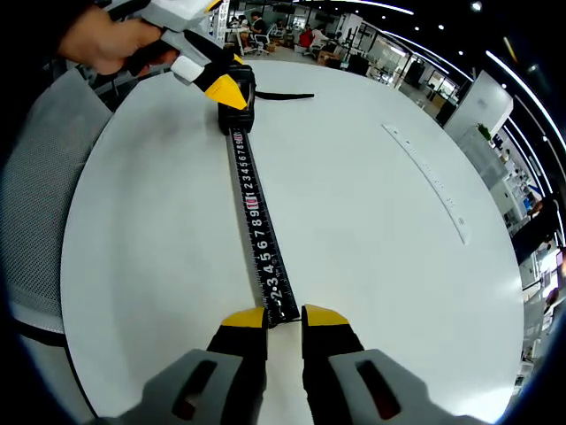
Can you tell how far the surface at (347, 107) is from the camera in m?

Roughly 0.337 m from the viewpoint.

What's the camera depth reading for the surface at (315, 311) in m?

I'd say 0.095 m.

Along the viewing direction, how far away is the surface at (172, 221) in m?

The depth is 0.149 m.

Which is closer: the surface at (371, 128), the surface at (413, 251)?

Looks like the surface at (413, 251).

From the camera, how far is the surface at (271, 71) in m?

0.394 m or so.

